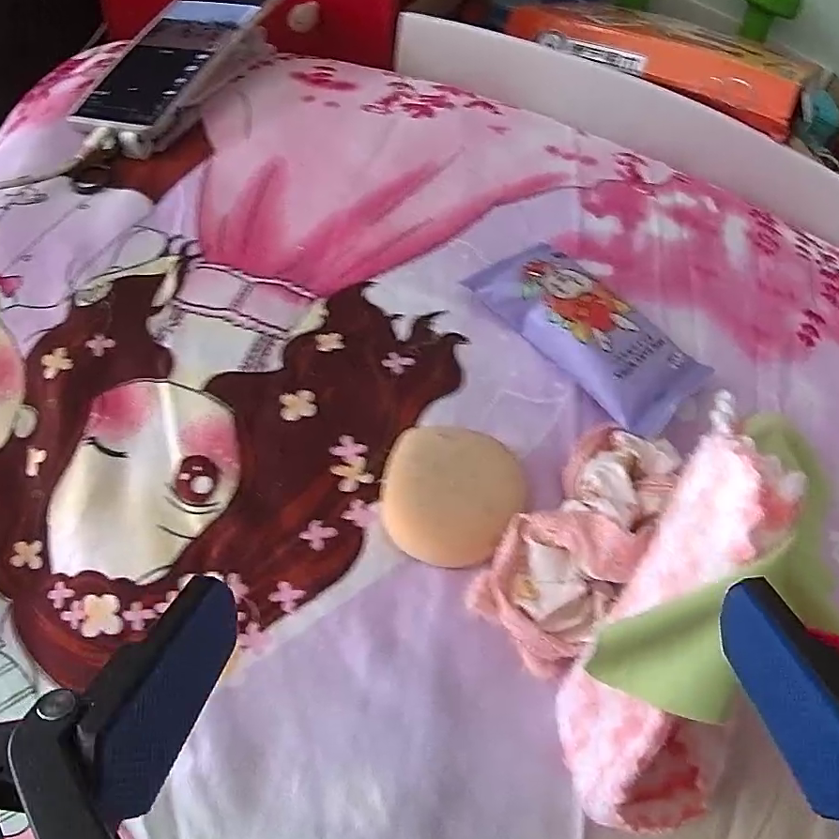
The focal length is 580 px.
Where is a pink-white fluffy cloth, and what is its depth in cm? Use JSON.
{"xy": [689, 534], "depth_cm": 14.9}
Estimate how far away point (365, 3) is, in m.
0.33
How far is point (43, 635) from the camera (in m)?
0.15
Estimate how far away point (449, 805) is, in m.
0.15
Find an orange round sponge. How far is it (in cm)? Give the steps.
Position in the image: (455, 495)
Opposite edges: (417, 560), (481, 433)
Size in the image = √((481 − 417)² + (560 − 433)²) = 142 px
True size ≈ 4.8 cm
Distance from the camera = focal length × true size ÷ size in the image = 580 × 4.8 ÷ 142 = 19.6 cm
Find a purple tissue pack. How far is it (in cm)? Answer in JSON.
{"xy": [591, 336], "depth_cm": 22.5}
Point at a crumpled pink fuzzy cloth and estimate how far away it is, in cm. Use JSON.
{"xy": [572, 571], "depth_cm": 17.8}
